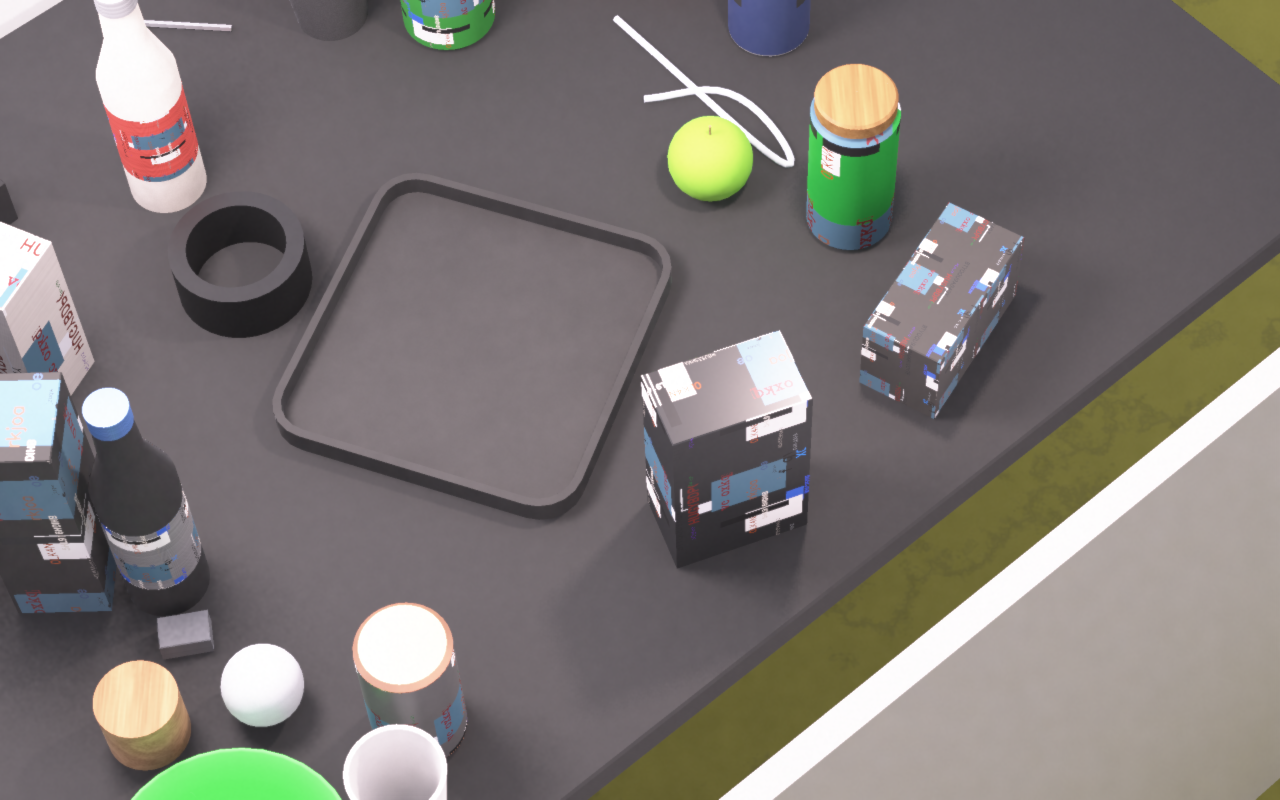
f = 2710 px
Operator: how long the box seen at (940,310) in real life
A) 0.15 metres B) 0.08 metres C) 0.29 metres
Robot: A
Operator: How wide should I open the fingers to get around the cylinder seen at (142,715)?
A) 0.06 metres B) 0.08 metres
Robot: A
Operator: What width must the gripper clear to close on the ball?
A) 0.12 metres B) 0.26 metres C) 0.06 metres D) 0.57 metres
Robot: C
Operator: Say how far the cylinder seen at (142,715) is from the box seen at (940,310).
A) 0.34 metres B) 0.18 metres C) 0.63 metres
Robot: C
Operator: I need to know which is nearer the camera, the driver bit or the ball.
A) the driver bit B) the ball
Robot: B
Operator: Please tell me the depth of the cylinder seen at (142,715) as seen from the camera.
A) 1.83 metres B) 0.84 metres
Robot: A
